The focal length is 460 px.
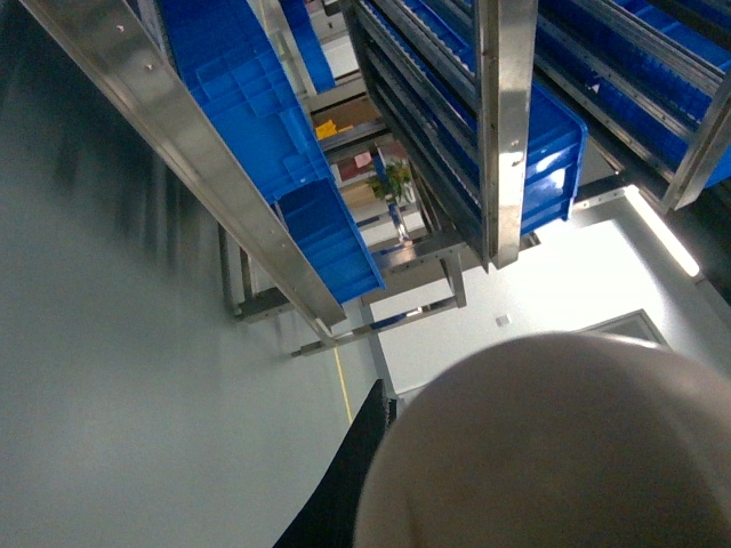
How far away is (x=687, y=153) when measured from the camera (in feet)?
3.825

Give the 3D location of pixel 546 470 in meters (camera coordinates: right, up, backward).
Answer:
(0.026, -0.028, -0.068)

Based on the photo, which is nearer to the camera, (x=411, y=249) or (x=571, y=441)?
(x=571, y=441)

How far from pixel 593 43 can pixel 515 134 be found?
73.1cm

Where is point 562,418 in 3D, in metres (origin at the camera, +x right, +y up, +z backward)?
(0.030, -0.022, -0.073)

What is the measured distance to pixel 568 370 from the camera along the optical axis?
7.8cm

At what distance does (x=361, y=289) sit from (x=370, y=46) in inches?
35.44

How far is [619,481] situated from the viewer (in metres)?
0.065

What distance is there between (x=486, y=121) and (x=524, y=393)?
2.934 ft

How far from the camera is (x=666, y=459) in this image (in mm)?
65

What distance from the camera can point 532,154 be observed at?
1035 millimetres

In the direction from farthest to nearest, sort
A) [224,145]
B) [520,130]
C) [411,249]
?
[411,249], [520,130], [224,145]

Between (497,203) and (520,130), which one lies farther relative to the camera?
(497,203)

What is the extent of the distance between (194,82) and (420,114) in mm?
843

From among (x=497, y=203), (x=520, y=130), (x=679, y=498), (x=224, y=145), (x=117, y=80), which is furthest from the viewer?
(x=497, y=203)

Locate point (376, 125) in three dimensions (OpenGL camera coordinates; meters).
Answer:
(0.002, 0.623, -1.783)

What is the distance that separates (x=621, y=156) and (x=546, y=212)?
40.4cm

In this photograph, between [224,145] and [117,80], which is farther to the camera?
[224,145]

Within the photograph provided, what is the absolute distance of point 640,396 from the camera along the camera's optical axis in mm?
71

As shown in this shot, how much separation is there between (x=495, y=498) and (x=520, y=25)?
2.710 ft

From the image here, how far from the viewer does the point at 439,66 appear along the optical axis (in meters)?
1.141

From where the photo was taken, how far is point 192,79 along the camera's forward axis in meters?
0.747

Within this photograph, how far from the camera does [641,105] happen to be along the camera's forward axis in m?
1.275
